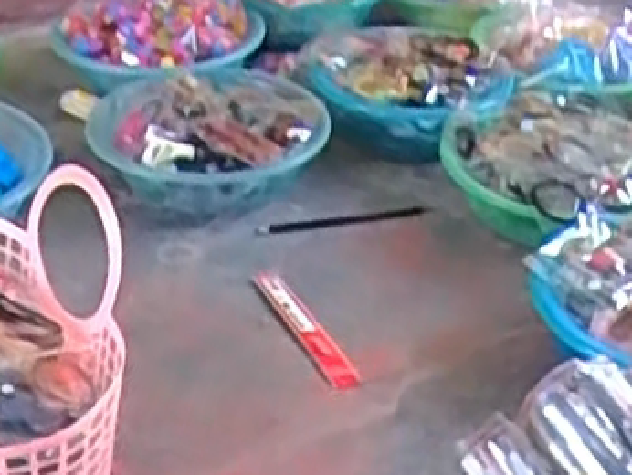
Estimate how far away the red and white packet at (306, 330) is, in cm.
107.4
